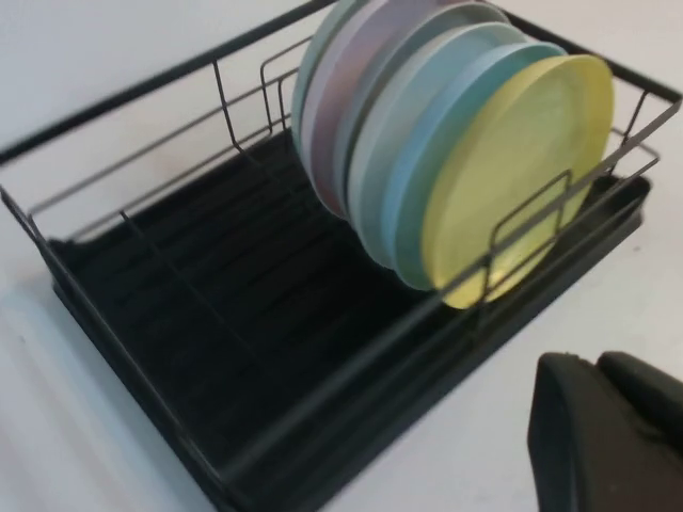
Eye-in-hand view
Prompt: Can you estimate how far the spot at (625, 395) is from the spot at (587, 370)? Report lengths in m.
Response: 0.008 m.

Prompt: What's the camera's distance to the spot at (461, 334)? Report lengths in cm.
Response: 41.3 cm.

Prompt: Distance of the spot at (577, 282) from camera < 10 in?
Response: No.

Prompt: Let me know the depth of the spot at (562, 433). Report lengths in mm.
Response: 87 mm.

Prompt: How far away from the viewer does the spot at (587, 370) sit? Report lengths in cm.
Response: 10.5 cm.

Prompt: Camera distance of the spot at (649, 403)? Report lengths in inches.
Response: 3.7 in.

